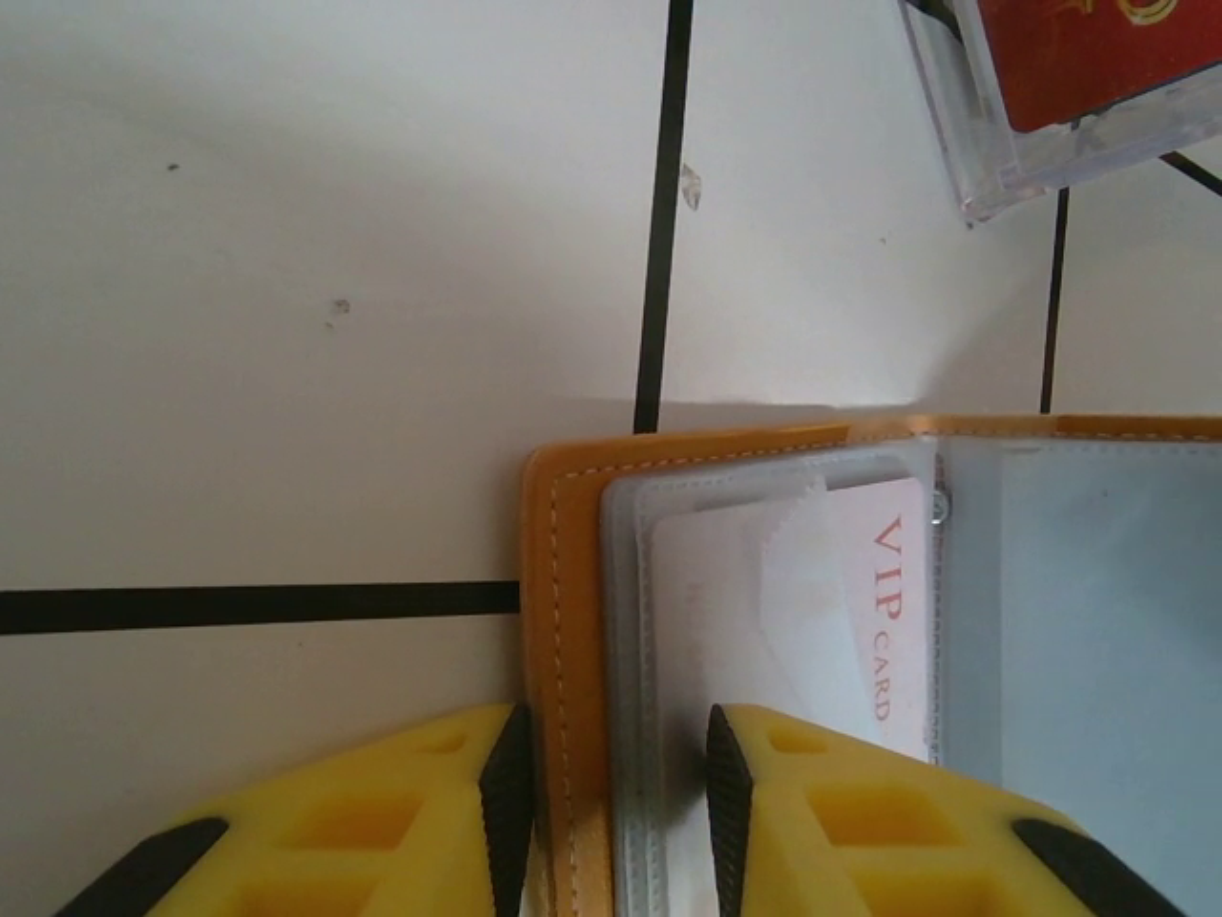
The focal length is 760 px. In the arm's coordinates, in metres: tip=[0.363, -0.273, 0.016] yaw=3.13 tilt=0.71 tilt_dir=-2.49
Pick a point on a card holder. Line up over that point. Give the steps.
Card holder: at (764, 633)
Spot straight below the gripper: (618, 738)
Gap right in the picture: about 0.019 m
Gap up in the picture: about 0.011 m
Picture right, in the arm's axes = (cos(yaw), sin(yaw)) = (cos(3.13), sin(3.13)) = (-1.000, 0.012)
Picture up, in the arm's axes = (-sin(yaw), cos(yaw)) = (-0.012, -1.000)
Move = gap right * picture right + gap up * picture up = 0.019 * (-1.000, 0.012) + 0.011 * (-0.012, -1.000) = (-0.019, -0.011) m
Target = tip + move = (0.363, -0.273) + (-0.019, -0.011) = (0.344, -0.284) m
Length of the move = sqrt((-0.019)^2 + (-0.011)^2) = 0.022 m
Lined up before the move (within 0.02 m)? 0.022 >= 0.02, so no
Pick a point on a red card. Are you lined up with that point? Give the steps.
Red card: at (1089, 58)
Spot straight below the gripper: (618, 738)
Gap right in the picture: about 0.080 m
Gap up in the picture: about 0.097 m
Picture right, in the arm's axes = (cos(yaw), sin(yaw)) = (cos(3.13), sin(3.13)) = (-1.000, 0.012)
Picture up, in the arm's axes = (-sin(yaw), cos(yaw)) = (-0.012, -1.000)
Move = gap right * picture right + gap up * picture up = 0.080 * (-1.000, 0.012) + 0.097 * (-0.012, -1.000) = (-0.081, -0.096) m
Target = tip + move = (0.363, -0.273) + (-0.081, -0.096) = (0.282, -0.369) m
Length of the move = sqrt((-0.081)^2 + (-0.096)^2) = 0.126 m
Lined up (within 0.02 m)? 0.126 >= 0.02, so no
